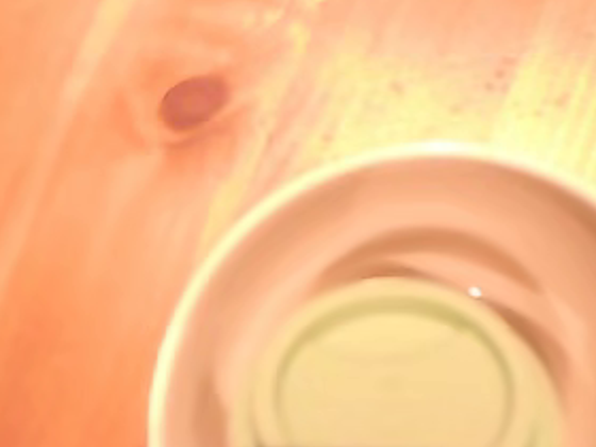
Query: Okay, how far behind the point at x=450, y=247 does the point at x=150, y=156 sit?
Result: 2 inches
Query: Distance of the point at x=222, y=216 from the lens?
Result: 9 inches
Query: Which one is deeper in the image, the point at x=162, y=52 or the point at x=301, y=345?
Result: The point at x=162, y=52
